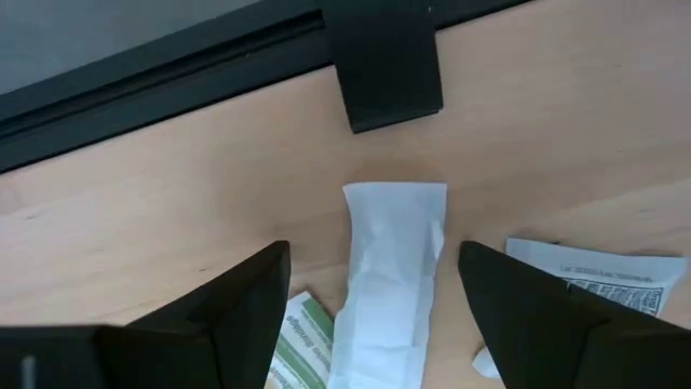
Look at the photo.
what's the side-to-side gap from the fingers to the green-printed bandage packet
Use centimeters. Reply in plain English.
Taken left-right from the claw, the green-printed bandage packet is located 2.8 cm to the left.
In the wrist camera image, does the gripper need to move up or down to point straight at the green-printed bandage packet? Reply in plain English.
In image space, the end effector points at the green-printed bandage packet after moving down.
